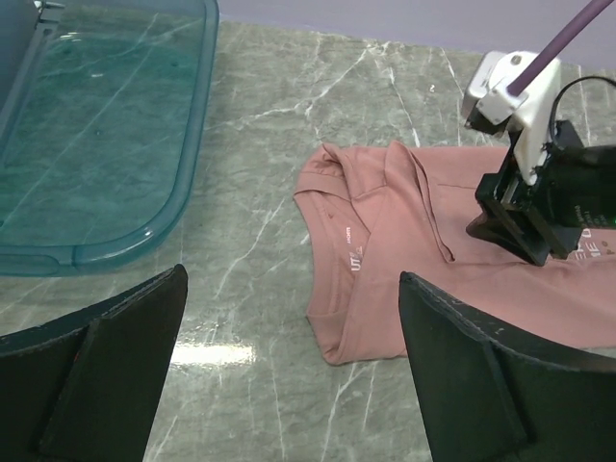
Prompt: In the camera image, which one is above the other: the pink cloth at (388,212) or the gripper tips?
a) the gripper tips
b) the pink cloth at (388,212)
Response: b) the pink cloth at (388,212)

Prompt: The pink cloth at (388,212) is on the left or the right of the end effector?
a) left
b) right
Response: b) right

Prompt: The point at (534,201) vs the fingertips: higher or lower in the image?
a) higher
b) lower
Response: a) higher

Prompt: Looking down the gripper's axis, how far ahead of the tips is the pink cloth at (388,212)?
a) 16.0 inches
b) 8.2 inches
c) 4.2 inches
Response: b) 8.2 inches

